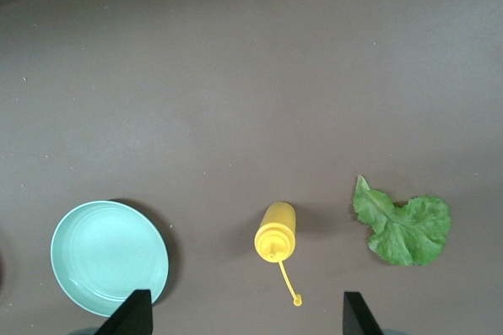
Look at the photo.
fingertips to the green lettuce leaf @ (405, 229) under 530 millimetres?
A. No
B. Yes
B.

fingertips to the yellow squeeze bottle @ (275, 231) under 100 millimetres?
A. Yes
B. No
B.

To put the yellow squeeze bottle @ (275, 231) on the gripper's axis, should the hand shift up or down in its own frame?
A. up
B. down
B.

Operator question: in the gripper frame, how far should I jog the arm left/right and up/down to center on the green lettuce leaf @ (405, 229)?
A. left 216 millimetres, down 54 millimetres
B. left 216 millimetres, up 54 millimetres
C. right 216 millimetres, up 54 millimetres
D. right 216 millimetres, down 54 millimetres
D.

